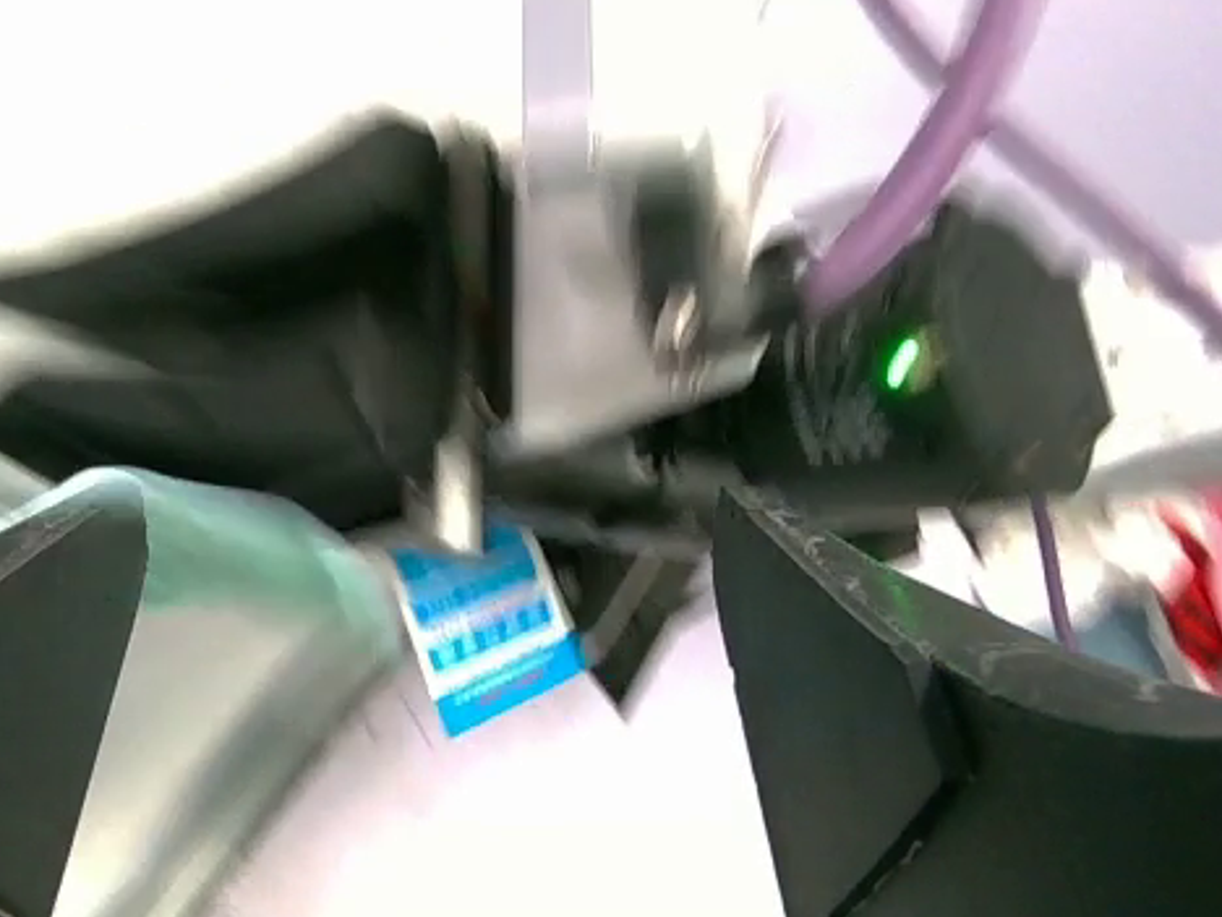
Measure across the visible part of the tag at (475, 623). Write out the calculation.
Physical span ≈ 4.9 cm
Edges: (414, 648), (555, 591)
Span in the image = √((555 − 414)² + (648 − 591)²) = 152 px
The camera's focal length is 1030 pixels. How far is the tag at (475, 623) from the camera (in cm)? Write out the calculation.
Depth = focal length × physical span ÷ span in the image = 1030 × 4.9 ÷ 152 = 33.2 cm
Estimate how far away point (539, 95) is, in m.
0.658
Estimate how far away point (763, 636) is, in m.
0.123
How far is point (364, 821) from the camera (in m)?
0.473
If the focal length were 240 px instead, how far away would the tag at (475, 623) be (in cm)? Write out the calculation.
Depth = focal length × physical span ÷ span in the image = 240 × 4.9 ÷ 152 = 7.7 cm
